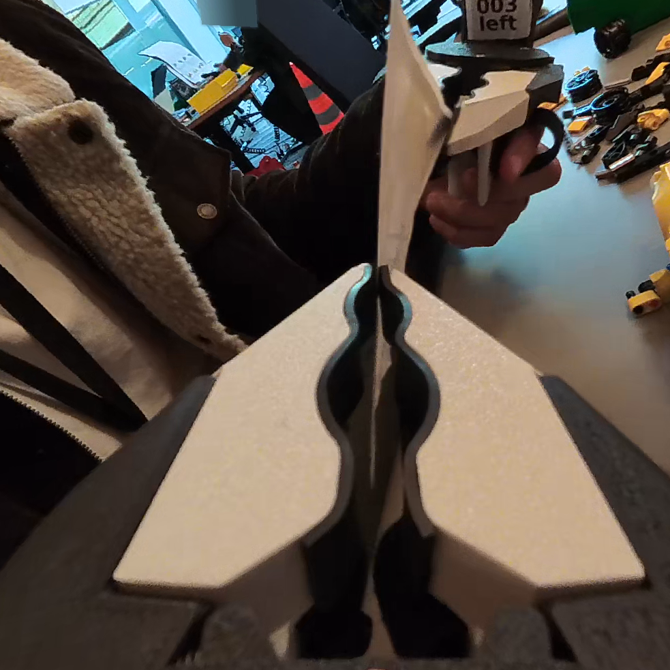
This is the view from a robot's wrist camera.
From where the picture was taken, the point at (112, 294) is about 15 inches away.
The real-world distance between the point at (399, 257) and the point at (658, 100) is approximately 15 inches.
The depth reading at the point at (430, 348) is 4 inches.
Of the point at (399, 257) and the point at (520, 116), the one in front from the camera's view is the point at (399, 257).
